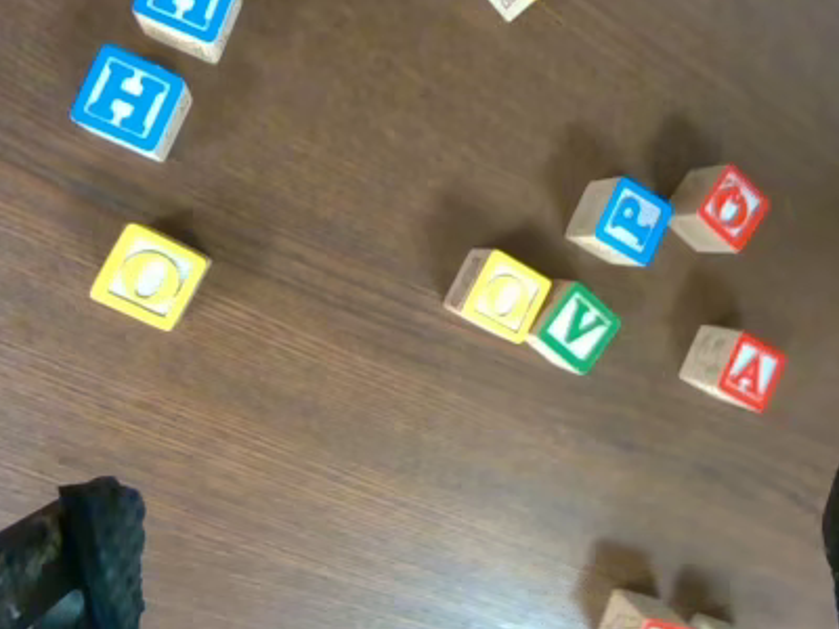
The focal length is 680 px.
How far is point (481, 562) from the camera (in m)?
0.32
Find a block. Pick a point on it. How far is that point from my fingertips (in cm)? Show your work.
Where the fingertips would meet: pixel (455, 512), depth ≈ 9.5 cm
Block: pixel (152, 273), depth ≈ 24.6 cm
Forward = object depth - fingertip depth = 24.6 - 9.5 = 15.1 cm
Right of the fingertips ≈ -11.1 cm
Down from the fingertips ≈ -3.3 cm
Straight-line distance = sqrt(forward^2 + right^2 + down^2) = sqrt(15.1^2 + (-11.1)^2 + (-3.3)^2) = 19.0 cm
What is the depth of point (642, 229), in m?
0.30
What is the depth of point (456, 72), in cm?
30.6
